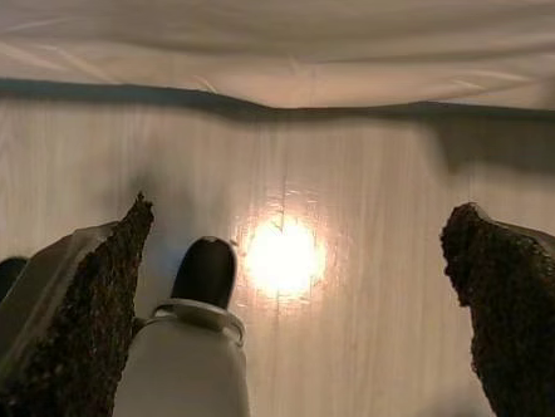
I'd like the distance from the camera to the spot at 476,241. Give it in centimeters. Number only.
9.8
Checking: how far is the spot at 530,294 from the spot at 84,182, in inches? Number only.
24.0
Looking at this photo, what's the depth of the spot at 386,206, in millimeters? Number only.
669
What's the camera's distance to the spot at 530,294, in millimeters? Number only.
79
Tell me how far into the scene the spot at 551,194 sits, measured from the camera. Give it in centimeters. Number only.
71.0
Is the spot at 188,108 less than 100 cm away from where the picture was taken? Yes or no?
yes
